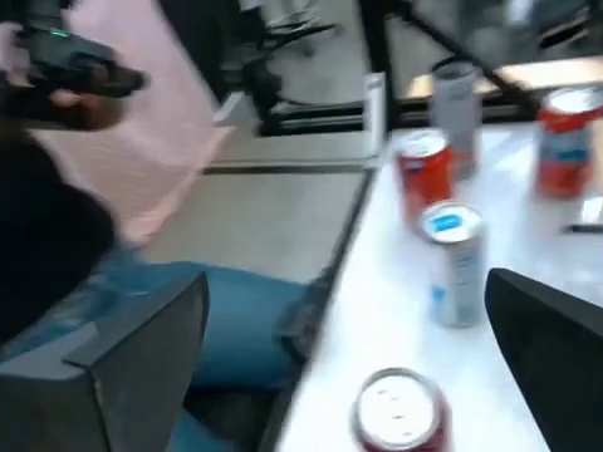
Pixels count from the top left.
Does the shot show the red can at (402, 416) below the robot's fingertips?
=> Yep.
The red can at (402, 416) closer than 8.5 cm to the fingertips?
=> Nope.
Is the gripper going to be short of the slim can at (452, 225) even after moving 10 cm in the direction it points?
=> Yep.
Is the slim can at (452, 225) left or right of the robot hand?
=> Right.
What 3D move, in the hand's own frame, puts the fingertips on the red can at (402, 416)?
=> Right 5.1 cm, then down 15.5 cm, then forward 11.0 cm.
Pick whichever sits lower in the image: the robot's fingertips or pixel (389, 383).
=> Pixel (389, 383).
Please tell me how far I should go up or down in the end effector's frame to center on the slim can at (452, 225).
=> Down 6.6 cm.
